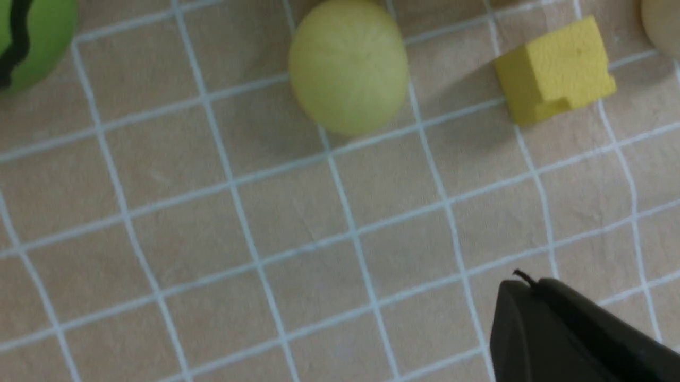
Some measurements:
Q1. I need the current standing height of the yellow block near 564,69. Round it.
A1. Approx. 3 centimeters

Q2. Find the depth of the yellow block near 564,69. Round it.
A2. Approx. 21 centimeters

